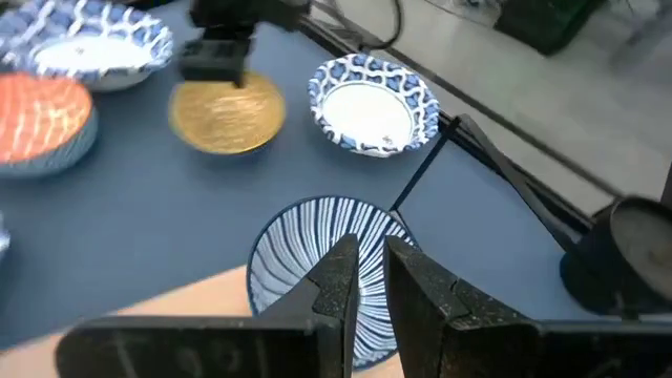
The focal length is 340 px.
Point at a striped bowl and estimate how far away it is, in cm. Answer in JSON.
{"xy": [297, 237], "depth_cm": 25.2}
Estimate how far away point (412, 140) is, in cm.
45.6
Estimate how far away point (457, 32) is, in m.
2.430
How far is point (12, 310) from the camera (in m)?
0.284
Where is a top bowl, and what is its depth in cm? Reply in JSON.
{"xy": [374, 103], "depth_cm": 50.2}
